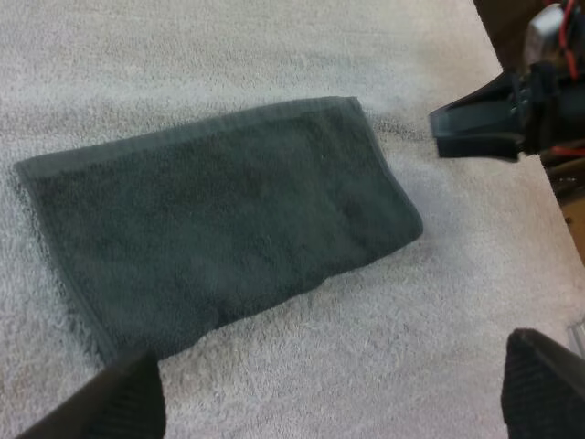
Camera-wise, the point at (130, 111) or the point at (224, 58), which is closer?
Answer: point at (130, 111)
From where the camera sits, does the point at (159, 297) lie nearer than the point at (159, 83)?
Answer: Yes
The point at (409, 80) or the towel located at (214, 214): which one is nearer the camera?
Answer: towel located at (214, 214)
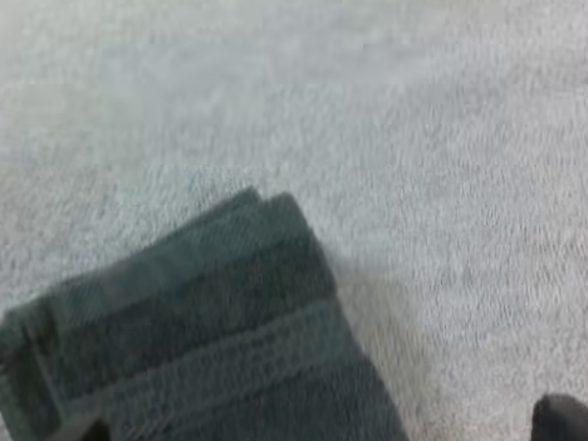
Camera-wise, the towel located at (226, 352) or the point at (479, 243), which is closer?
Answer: towel located at (226, 352)
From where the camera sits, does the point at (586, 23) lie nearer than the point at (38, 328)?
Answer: No
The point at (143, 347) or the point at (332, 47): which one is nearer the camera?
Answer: point at (143, 347)
